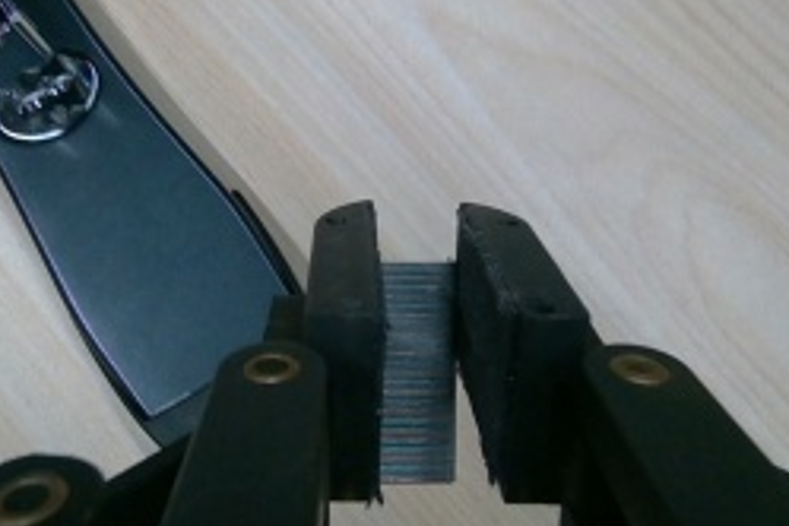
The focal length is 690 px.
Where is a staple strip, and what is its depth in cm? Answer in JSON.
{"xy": [416, 365], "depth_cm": 10.1}
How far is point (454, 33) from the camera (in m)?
0.198
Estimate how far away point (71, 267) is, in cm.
16.6
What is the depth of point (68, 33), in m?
0.179
